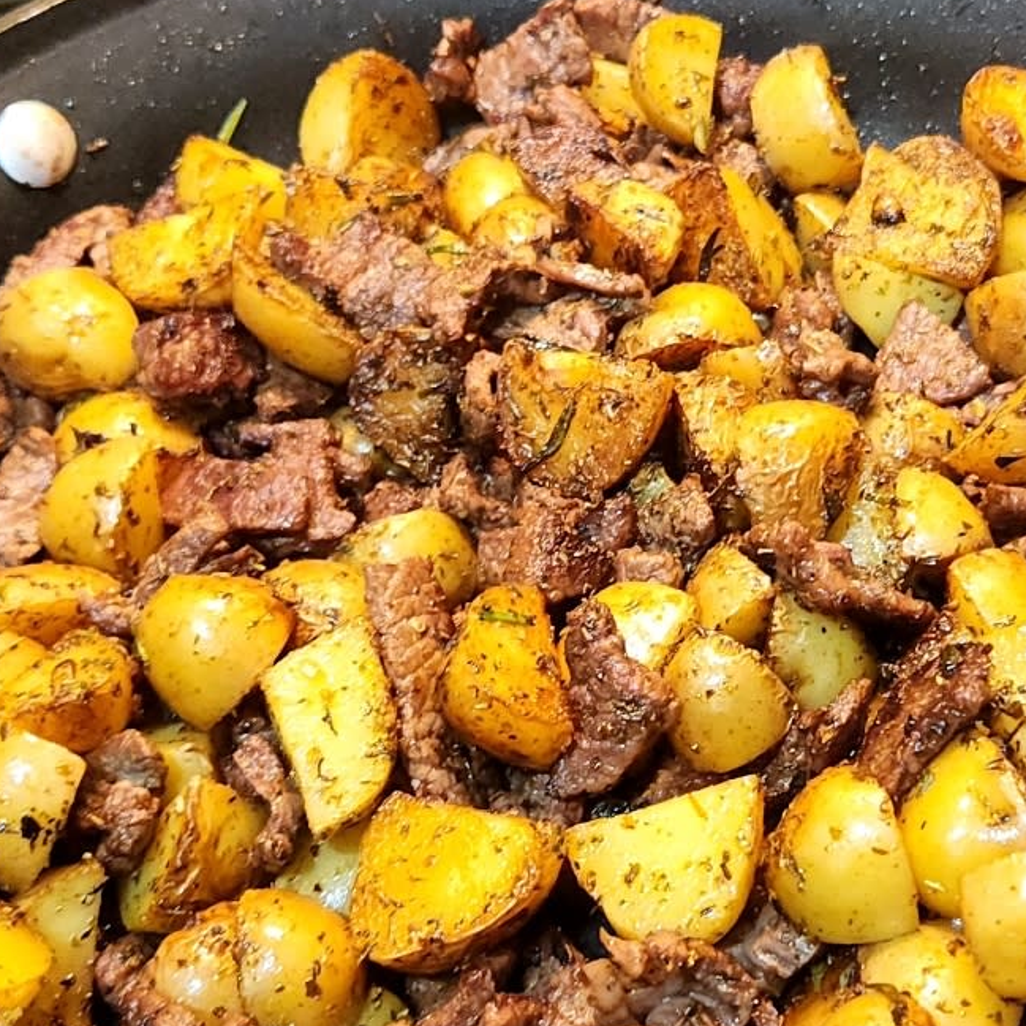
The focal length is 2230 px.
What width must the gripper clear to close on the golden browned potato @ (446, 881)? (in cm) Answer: roughly 3.7 cm
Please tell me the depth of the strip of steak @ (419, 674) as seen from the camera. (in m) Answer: Roughly 0.413 m from the viewpoint.
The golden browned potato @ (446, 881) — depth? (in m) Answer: It's about 0.383 m away.
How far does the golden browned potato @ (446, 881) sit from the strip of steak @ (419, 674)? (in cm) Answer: Best guess: 4.6 cm.
